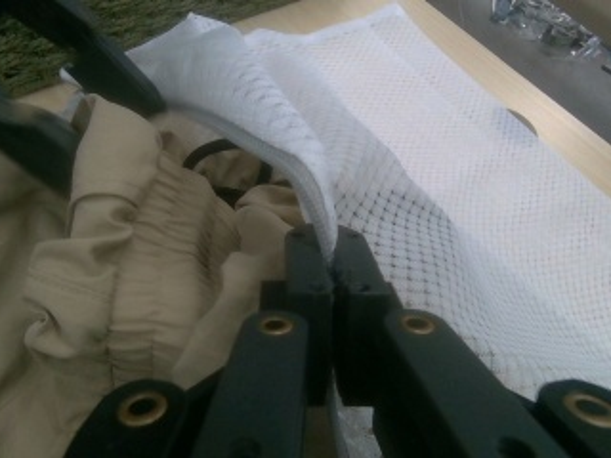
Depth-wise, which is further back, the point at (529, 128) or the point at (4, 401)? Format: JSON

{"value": "point at (529, 128)"}

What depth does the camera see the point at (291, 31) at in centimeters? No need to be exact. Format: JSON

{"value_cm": 39}

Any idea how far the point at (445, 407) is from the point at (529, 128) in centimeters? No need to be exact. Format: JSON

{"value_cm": 41}

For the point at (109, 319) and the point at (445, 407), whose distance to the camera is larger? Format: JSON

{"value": "point at (109, 319)"}

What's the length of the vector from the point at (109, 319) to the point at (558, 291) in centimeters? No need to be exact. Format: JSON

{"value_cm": 30}

